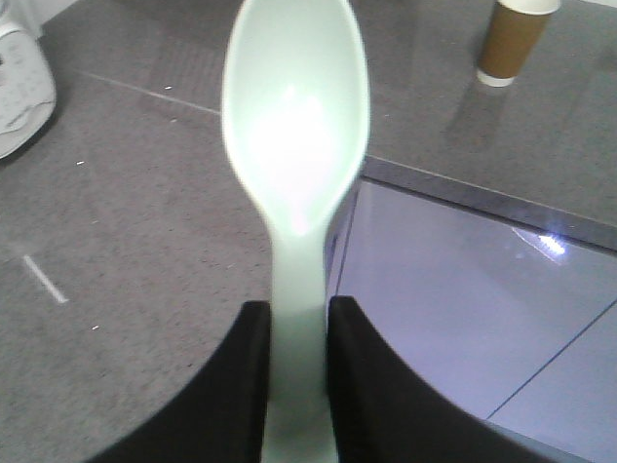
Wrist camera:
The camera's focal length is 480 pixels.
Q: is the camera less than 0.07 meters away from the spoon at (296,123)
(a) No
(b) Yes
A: (a)
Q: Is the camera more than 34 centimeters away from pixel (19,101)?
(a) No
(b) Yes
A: (b)
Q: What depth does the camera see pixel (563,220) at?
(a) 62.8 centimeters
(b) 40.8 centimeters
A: (a)
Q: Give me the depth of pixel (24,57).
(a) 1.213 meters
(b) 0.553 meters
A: (b)
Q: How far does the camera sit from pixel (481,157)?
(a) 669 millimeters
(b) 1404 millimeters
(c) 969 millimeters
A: (a)
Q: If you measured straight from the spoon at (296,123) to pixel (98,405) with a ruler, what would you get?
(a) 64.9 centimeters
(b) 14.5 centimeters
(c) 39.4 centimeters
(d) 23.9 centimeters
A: (c)
